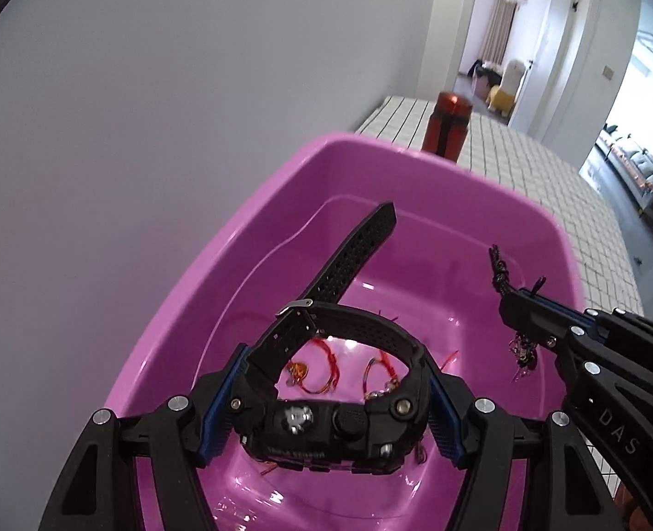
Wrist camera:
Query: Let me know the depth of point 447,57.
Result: It's about 57.0 in away.
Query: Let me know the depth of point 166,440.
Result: It's about 2.1 in away.
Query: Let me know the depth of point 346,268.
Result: It's about 5.3 in away.
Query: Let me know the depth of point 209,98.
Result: It's about 8.2 in away.
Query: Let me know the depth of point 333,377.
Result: It's about 11.4 in away.
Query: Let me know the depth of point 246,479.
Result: It's about 8.6 in away.
